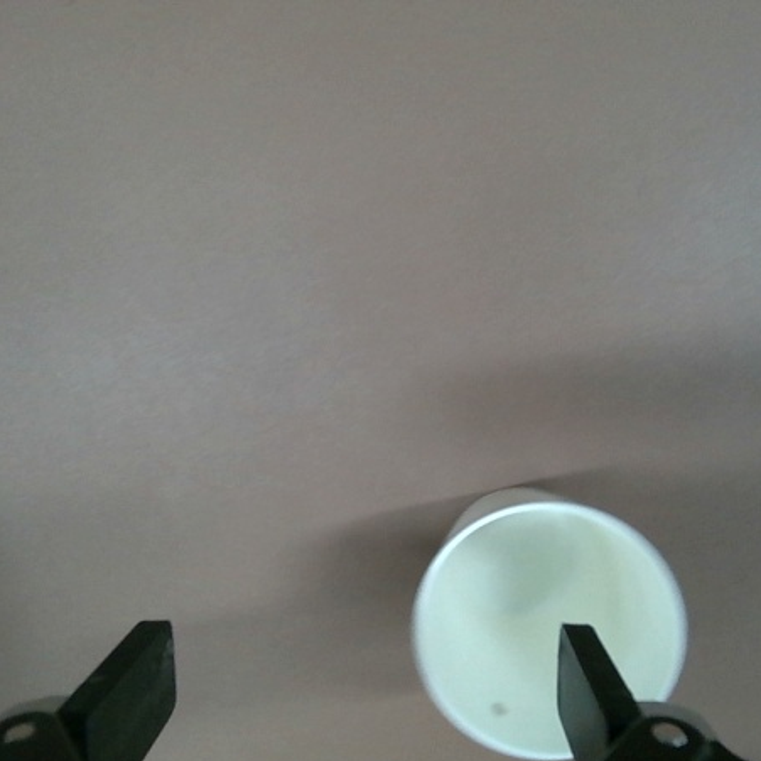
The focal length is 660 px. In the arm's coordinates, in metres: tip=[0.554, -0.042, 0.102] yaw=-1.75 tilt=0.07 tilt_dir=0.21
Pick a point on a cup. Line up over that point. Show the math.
Cup: pixel (530, 564)
Going straight down, the gripper lands at: (390, 554)
Gap right in the picture ≈ 0.058 m
Gap up in the picture ≈ -0.004 m
Picture right, in the arm's axes = (cos(yaw), sin(yaw)) = (cos(-1.75), sin(-1.75)) = (-0.178, -0.984)
Picture up, in the arm's axes = (-sin(yaw), cos(yaw)) = (0.984, -0.178)
Move = gap right × picture right + gap up × picture up = 0.058 × (-0.178, -0.984) + (-0.004) × (0.984, -0.178) = (-0.014, -0.056) m
Target = tip + move = (0.554, -0.042) + (-0.014, -0.056) = (0.540, -0.098) m
Length of the move = √((-0.014)² + (-0.056)²) = 0.058 m
Already lined up (within 0.02 m)? 0.058 ≥ 0.02, so no
